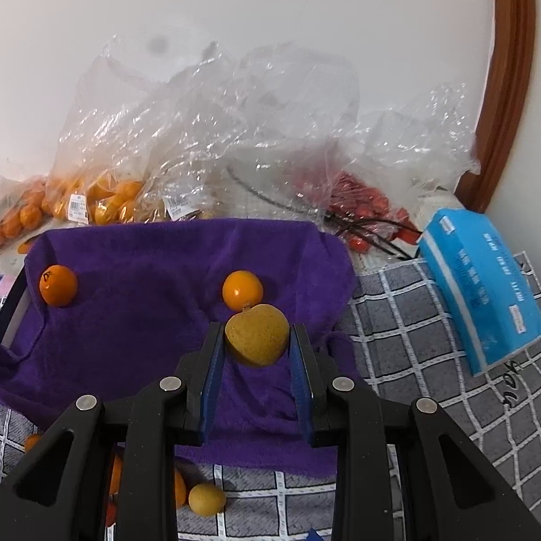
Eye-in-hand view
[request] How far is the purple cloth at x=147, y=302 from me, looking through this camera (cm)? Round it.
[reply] 24 cm
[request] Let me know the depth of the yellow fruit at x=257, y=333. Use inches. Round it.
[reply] 4 in
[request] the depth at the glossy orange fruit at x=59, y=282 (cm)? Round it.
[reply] 22 cm
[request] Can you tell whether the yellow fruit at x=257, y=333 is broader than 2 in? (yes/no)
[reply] no
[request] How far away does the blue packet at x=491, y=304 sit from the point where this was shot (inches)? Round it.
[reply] 6 in
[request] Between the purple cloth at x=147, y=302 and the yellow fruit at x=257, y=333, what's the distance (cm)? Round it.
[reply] 17 cm
